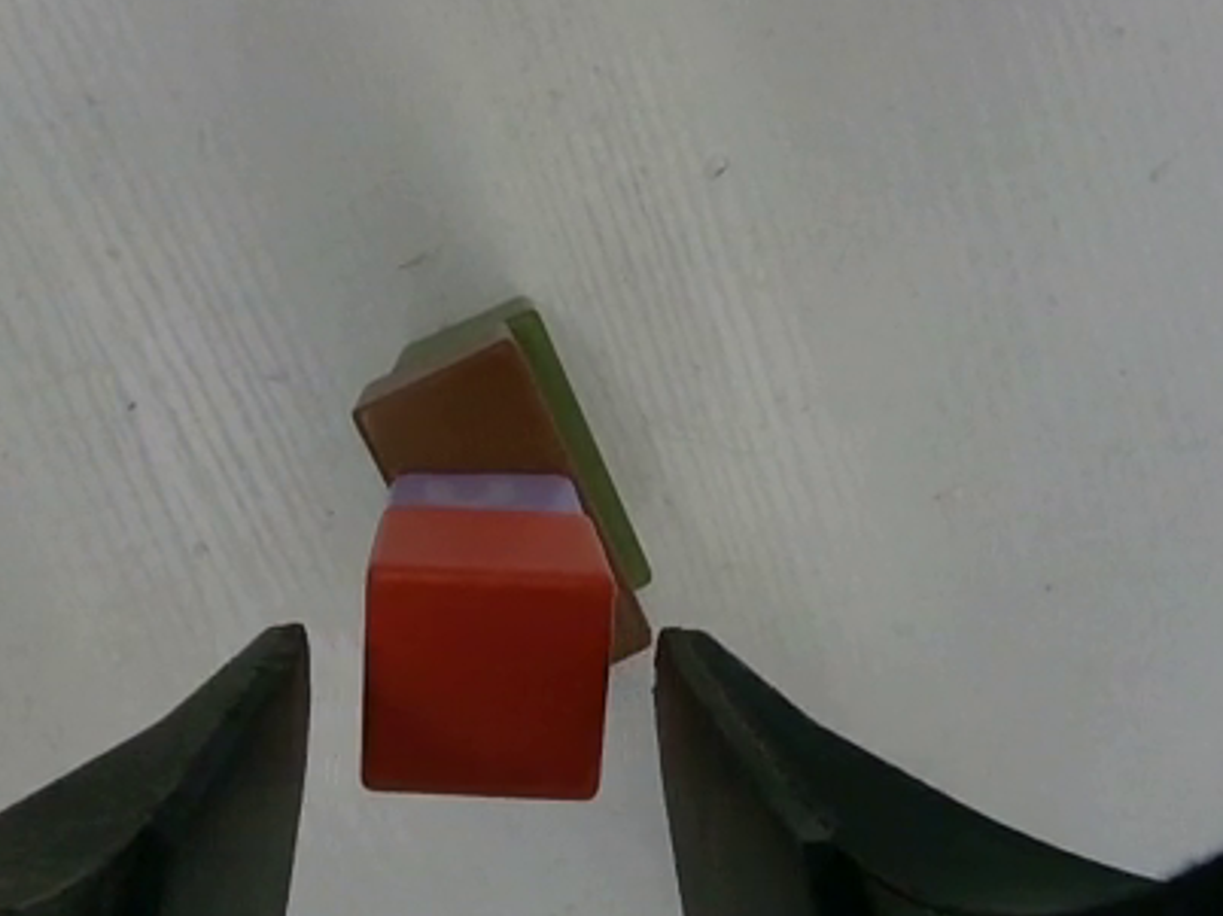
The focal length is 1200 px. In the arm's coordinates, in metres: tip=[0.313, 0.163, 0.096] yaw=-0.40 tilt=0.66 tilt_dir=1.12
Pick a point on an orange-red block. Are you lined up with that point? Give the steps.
Orange-red block: at (482, 649)
Going straight down, the gripper lands at: (494, 625)
Offset right in the image ≈ -0.001 m
Offset up in the image ≈ 0.001 m
Image right, in the arm's axes = (cos(yaw), sin(yaw)) = (cos(-0.40), sin(-0.40)) = (0.921, -0.389)
Image up, in the arm's axes = (-sin(yaw), cos(yaw)) = (0.389, 0.921)
Move = offset right · image right + offset up · image up = -0.001 · (0.921, -0.389) + 0.001 · (0.389, 0.921) = (-0.001, 0.001) m
New position = tip + move = (0.313, 0.163) + (-0.001, 0.001) = (0.312, 0.164) m
Length of the move = √((-0.001)² + 0.001²) = 0.001 m
Lined up (within 0.02 m)? 0.001 < 0.02, so yes
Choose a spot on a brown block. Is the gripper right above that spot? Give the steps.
Brown block: at (466, 391)
Going straight down, the gripper lands at: (494, 625)
Offset right in the image ≈ -0.003 m
Offset up in the image ≈ 0.022 m
Image right, in the arm's axes = (cos(yaw), sin(yaw)) = (cos(-0.40), sin(-0.40)) = (0.921, -0.389)
Image up, in the arm's axes = (-sin(yaw), cos(yaw)) = (0.389, 0.921)
Move = offset right · image right + offset up · image up = -0.003 · (0.921, -0.389) + 0.022 · (0.389, 0.921) = (0.006, 0.021) m
New position = tip + move = (0.313, 0.163) + (0.006, 0.021) = (0.319, 0.184) m
Length of the move = √(0.006² + 0.021²) = 0.022 m
Lined up (within 0.02 m)? 0.022 ≥ 0.02, so no
